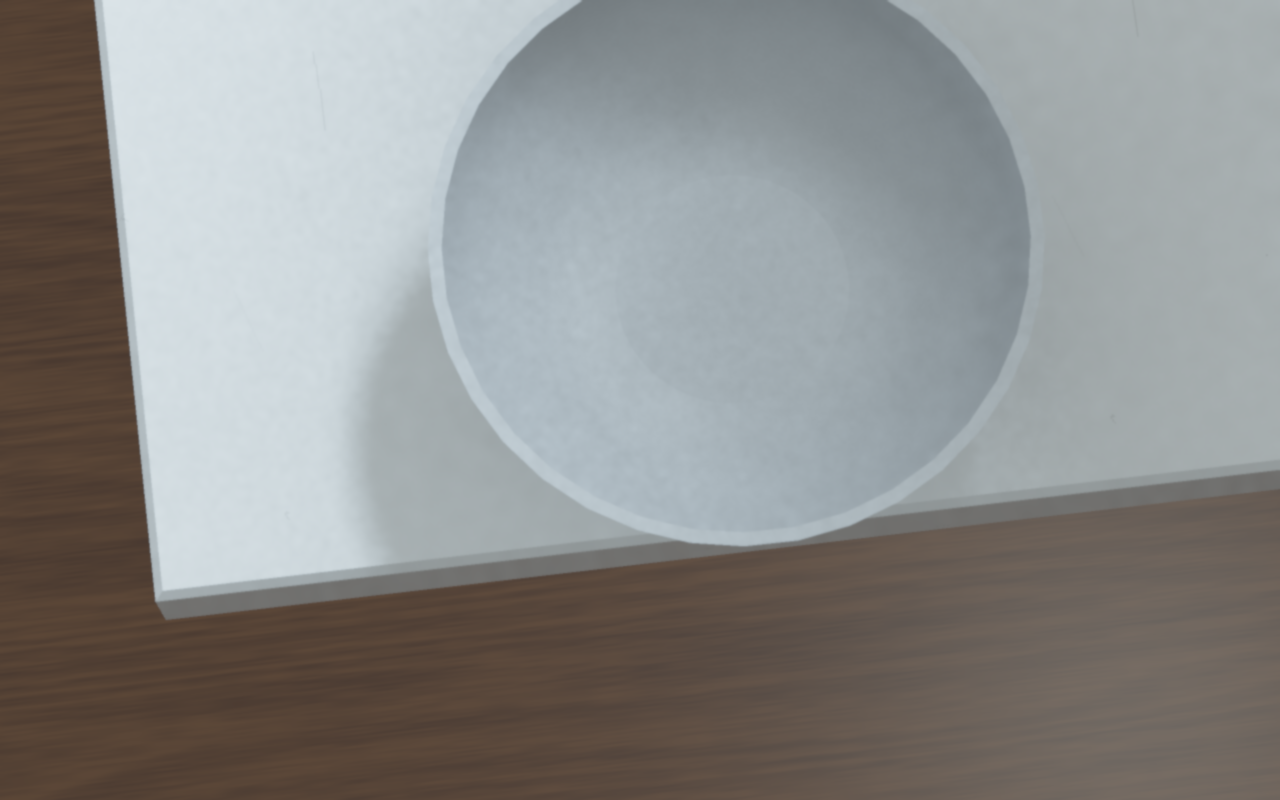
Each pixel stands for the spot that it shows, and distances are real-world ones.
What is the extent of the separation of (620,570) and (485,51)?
2.085ft

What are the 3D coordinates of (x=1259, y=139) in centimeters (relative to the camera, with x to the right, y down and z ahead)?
(14.2, -6.0, 116.6)

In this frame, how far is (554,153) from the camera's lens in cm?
114.7

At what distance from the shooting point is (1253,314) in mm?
1158

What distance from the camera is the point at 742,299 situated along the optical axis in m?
1.154

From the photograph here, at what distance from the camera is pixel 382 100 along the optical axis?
1.167 metres

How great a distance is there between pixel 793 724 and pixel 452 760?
120 millimetres

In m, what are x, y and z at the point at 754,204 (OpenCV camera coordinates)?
(0.026, -0.045, 1.158)

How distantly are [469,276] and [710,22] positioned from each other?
81 mm

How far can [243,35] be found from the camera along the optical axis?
117.1 centimetres

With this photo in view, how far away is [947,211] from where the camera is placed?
1143 mm

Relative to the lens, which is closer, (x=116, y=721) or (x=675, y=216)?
(x=675, y=216)

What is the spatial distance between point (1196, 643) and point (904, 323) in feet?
2.159

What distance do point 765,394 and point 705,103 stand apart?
0.068 m

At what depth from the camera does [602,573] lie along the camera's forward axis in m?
1.789

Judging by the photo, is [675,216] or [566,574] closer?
[675,216]

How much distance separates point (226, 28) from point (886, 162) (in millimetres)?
156

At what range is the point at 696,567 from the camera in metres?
1.789

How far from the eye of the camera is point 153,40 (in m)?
1.170

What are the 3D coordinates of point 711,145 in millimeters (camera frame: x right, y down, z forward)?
(16, -58, 1160)

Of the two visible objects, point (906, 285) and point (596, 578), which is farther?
point (596, 578)
